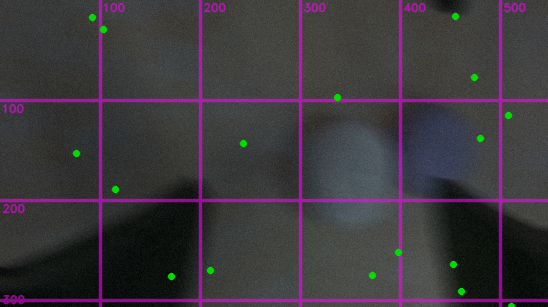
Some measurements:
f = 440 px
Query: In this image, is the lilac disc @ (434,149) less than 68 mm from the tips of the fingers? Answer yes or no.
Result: No.
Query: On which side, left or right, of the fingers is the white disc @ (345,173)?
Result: Right.
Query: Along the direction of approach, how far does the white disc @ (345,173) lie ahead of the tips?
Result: 25 mm.
